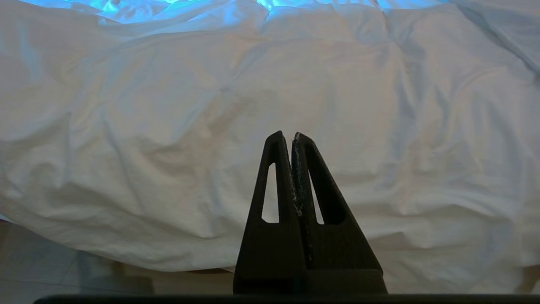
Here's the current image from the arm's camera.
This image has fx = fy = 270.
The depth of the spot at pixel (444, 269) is 37 centimetres.
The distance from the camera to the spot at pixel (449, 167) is 38 centimetres.
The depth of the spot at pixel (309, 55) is 47 centimetres.
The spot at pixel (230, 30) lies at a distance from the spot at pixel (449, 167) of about 49 centimetres.
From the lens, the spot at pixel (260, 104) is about 42 centimetres away.
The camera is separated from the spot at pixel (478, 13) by 58 centimetres.
